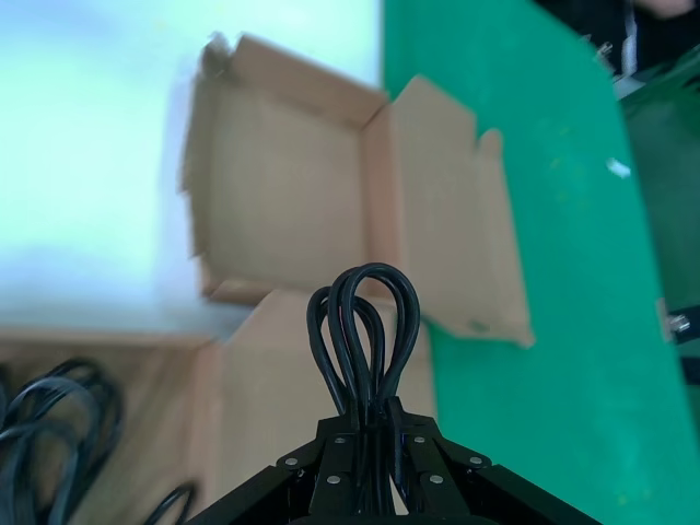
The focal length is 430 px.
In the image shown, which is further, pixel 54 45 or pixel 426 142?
pixel 426 142

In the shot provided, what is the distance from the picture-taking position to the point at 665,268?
2196 millimetres

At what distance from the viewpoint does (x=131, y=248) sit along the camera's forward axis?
0.345 m

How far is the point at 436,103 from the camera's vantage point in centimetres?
52.5

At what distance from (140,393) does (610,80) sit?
1062 mm

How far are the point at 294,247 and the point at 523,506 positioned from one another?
34.7cm

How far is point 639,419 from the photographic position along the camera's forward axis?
0.592 m

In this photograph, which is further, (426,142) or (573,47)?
(573,47)

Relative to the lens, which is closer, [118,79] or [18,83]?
[18,83]

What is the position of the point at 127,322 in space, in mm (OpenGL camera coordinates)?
(-173, -44, -328)

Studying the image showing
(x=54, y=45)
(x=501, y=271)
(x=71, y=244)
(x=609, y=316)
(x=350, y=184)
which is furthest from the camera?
(x=609, y=316)

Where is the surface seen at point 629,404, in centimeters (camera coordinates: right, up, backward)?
(38.8, -19.5, -59.2)

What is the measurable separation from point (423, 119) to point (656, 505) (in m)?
0.579

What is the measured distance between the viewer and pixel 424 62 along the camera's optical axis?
59.7 cm

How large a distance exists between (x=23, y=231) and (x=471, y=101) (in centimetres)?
56.6

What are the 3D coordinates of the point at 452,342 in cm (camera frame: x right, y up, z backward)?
(10.9, -8.5, -46.5)

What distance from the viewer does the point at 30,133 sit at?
13.07 inches

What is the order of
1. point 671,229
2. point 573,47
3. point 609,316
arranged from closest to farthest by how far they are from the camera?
point 609,316 → point 573,47 → point 671,229

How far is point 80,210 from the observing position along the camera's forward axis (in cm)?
33.4

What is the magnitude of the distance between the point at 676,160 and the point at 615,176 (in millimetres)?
2523

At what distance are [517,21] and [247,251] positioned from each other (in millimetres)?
710

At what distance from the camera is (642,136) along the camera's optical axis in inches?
106.73

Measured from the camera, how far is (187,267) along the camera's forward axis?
364 millimetres
